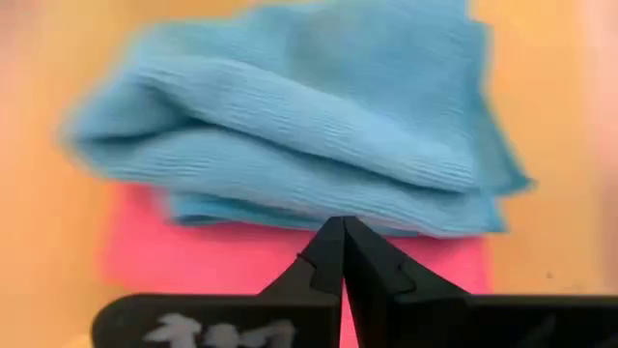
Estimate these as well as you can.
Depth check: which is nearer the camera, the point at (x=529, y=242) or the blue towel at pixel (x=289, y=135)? That would be the blue towel at pixel (x=289, y=135).
